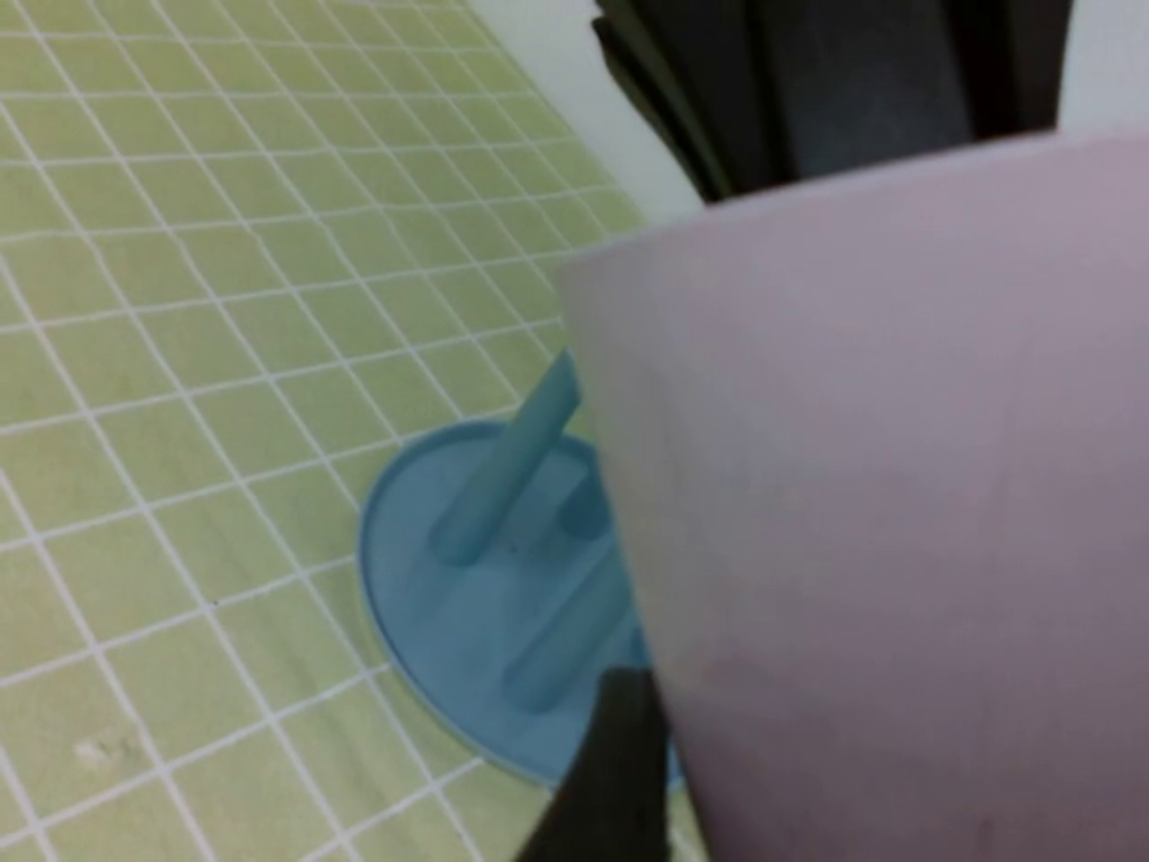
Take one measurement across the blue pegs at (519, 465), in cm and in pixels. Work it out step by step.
True size ≈ 1.8 cm
Edge pixels: (495, 448), (533, 475)
Apparent size = √((533 − 495)² + (475 − 448)²) = 47 px
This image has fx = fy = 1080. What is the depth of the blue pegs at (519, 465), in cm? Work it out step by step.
Depth = focal length × true size / apparent size = 1080 × 1.8 / 47 = 41.4 cm
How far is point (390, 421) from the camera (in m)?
0.502
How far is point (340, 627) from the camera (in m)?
0.417
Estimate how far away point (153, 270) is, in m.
0.498
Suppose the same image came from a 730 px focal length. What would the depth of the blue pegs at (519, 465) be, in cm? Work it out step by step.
Depth = focal length × true size / apparent size = 730 × 1.8 / 47 = 28.0 cm
